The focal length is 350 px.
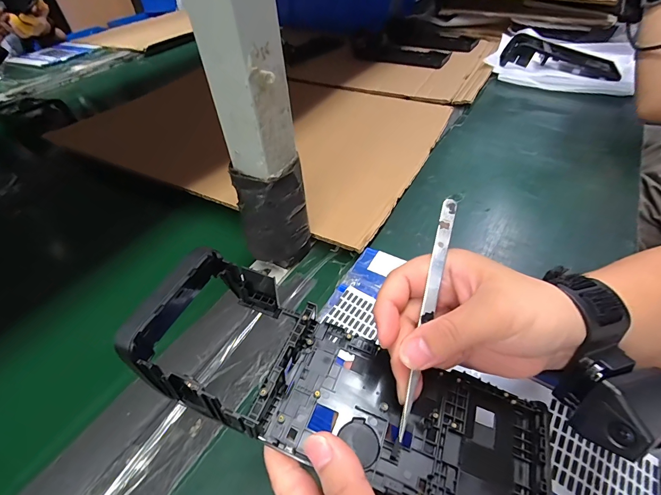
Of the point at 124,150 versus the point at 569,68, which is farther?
the point at 569,68

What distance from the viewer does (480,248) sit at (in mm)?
383

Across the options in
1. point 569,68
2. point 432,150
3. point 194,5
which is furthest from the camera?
point 569,68

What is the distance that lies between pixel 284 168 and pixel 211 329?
0.17m

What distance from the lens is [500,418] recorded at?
0.19 metres

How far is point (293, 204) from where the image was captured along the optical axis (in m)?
0.32

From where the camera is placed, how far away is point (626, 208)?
427mm

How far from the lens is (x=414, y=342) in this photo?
0.18 metres

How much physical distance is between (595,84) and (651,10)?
0.19 metres

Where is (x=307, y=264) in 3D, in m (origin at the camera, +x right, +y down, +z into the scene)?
(-0.025, 0.018, 0.372)

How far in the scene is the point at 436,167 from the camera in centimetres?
48.9

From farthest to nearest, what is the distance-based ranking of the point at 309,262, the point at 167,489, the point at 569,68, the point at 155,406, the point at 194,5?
1. the point at 569,68
2. the point at 309,262
3. the point at 155,406
4. the point at 167,489
5. the point at 194,5

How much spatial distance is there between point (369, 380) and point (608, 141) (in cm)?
58.6

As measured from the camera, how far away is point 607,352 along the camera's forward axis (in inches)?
7.76

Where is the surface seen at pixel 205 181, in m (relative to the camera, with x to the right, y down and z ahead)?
(-0.158, -0.083, 0.439)

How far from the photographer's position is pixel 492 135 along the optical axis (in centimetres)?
55.8

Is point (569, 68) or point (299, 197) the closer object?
point (299, 197)

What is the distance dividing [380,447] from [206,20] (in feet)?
0.87

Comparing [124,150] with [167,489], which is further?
[124,150]

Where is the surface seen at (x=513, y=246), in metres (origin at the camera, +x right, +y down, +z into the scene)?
(0.202, -0.002, 0.385)

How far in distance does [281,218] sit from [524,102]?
0.58 meters

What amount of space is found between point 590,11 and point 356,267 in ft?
3.04

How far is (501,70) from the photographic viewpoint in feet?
2.31
